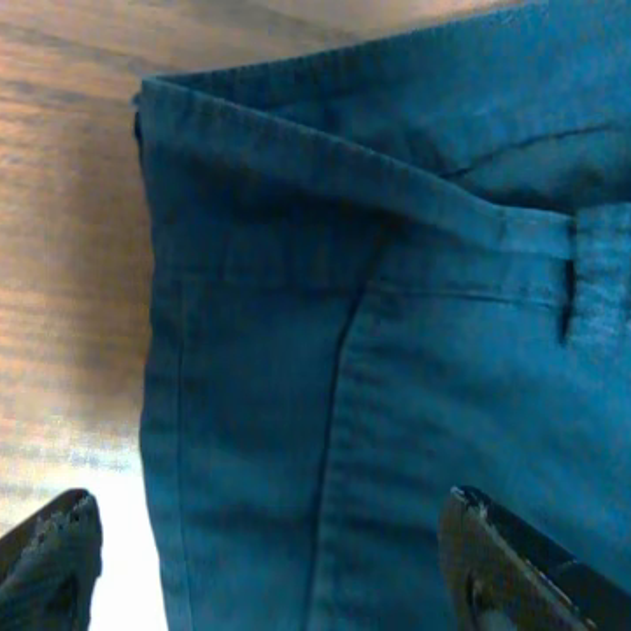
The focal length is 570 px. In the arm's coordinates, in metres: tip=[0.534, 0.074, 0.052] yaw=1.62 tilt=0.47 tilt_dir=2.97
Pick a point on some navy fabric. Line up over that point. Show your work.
Navy fabric: at (491, 204)
Going straight down, the gripper lands at: (245, 445)
Gap right in the image ≈ 0.067 m
Gap up in the image ≈ 0.066 m
Image right, in the arm's axes = (cos(yaw), sin(yaw)) = (cos(1.62), sin(1.62)) = (-0.049, 0.999)
Image up, in the arm's axes = (-sin(yaw), cos(yaw)) = (-0.999, -0.049)
Move = gap right × image right + gap up × image up = 0.067 × (-0.049, 0.999) + 0.066 × (-0.999, -0.049) = (-0.069, 0.064) m
New position = tip + move = (0.534, 0.074) + (-0.069, 0.064) = (0.465, 0.138) m
Length of the move = √((-0.069)² + 0.064²) = 0.094 m
Lined up before moving (within 0.02 m)? 0.094 ≥ 0.02, so no
